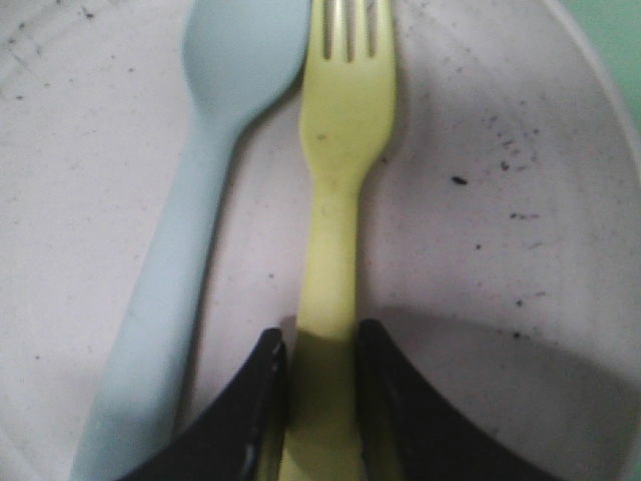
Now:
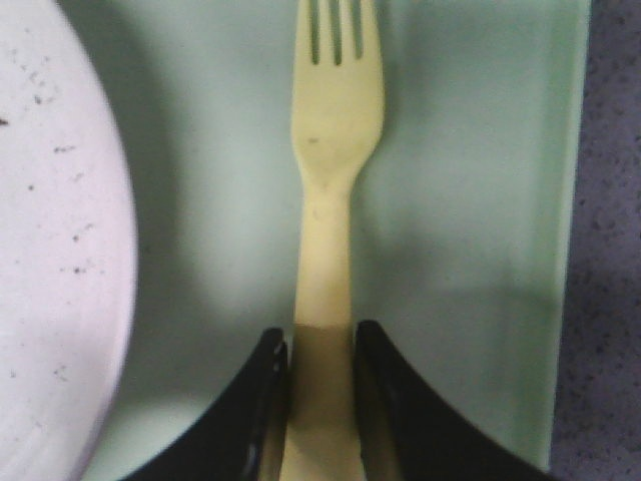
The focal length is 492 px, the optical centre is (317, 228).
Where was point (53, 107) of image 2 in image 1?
[527, 178]
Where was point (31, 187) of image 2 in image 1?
[482, 248]
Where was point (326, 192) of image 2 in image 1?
moved
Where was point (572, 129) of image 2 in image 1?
out of view
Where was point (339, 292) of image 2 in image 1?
moved
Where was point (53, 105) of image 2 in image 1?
[528, 176]
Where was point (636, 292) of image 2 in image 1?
out of view
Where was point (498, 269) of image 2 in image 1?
out of view
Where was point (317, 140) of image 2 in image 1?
moved
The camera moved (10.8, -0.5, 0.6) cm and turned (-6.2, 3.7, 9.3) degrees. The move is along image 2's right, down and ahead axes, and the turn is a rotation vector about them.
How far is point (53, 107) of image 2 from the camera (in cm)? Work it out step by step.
In image 1: (527, 178)
Lens distortion: small
Corrected for the turn = (527, 178) rotated by (6.2, -3.7, -9.3) degrees = (479, 95)
Shift in x = 479 − 53 = 426 px
Pixels from centre = 479 − 317 = 162 px
Depth = (focal length × move right − pixels from centre × move ahead) / shift = (492 × 10.8 − 162 × 0.6) / 426 = (5313.6 − 97.2) / 426 = 5216.4 / 426 = 12.2 cm
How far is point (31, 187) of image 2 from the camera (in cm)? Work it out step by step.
In image 1: (482, 248)
Lens distortion: small
Corrected for the turn = (482, 248) rotated by (6.2, -3.7, -9.3) degrees = (445, 171)
Shift in x = 445 − 31 = 414 px
Pixels from centre = 445 − 317 = 128 px
Depth = (focal length × move right − pixels from centre × move ahead) / shift = (492 × 10.8 − 128 × 0.6) / 414 = (5313.6 − 76.8) / 414 = 5236.8 / 414 = 12.6 cm
